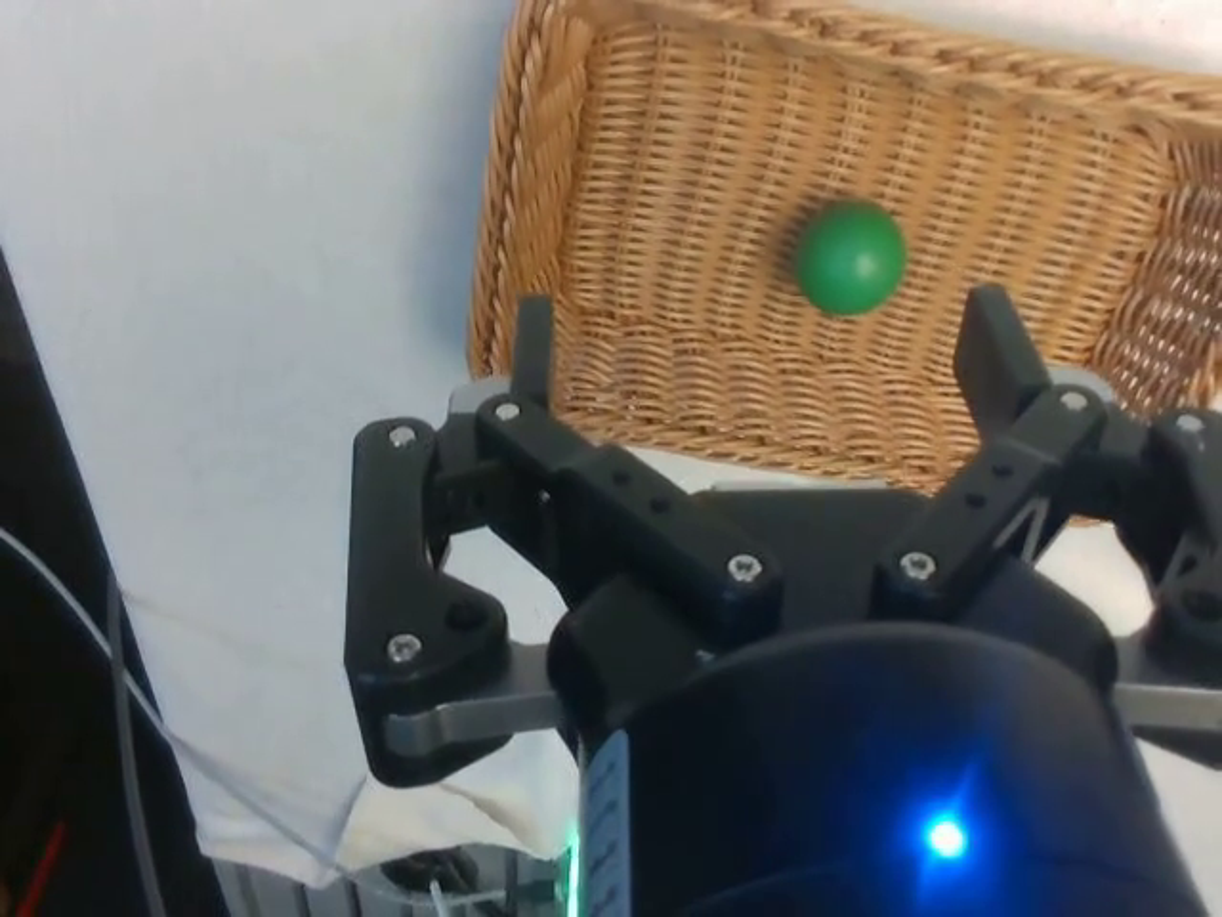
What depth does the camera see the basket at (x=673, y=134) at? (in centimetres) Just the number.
45.6
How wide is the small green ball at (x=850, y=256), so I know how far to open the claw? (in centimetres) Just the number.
4.3
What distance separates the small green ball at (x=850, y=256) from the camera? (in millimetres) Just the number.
452
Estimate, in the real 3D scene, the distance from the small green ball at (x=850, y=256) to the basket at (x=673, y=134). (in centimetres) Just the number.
8.4
